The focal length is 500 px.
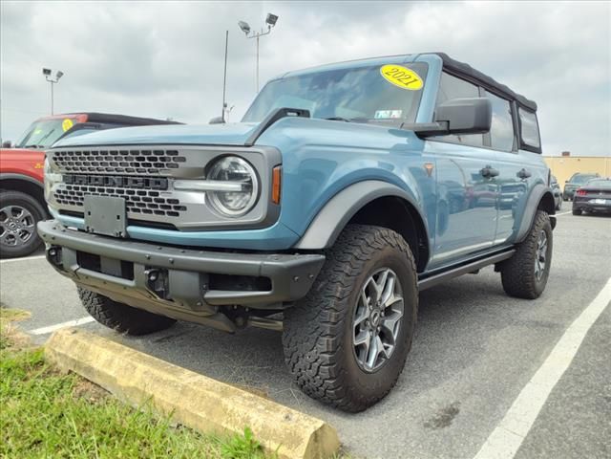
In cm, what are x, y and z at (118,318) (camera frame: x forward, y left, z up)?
(320, 120, -57)

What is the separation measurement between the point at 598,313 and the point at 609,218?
15.4 m

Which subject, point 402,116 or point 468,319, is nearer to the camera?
point 402,116

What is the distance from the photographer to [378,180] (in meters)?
2.44

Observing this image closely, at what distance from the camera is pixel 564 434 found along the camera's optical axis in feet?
7.23

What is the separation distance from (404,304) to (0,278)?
174 inches

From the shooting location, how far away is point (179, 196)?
2.06 meters

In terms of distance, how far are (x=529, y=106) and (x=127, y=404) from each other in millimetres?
4760

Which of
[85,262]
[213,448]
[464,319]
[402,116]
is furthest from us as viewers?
[464,319]

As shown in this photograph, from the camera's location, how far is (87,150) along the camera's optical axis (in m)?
2.41

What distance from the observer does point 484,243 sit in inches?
149

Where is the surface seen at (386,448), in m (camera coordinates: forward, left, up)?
(2.09, -0.34, -0.92)

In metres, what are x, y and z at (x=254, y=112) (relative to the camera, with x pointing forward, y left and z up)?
(3.89, 0.40, 0.91)

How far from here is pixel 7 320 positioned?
3.62m

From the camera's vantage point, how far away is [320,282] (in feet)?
7.09

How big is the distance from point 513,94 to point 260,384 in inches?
144

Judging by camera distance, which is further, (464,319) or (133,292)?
(464,319)

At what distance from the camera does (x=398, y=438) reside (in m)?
2.17

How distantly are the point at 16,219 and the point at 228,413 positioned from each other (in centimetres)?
542

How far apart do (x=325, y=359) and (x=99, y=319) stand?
5.82 feet

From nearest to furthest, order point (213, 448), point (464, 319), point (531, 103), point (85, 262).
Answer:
point (213, 448)
point (85, 262)
point (464, 319)
point (531, 103)

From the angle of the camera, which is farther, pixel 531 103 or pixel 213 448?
pixel 531 103

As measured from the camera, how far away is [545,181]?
501 cm
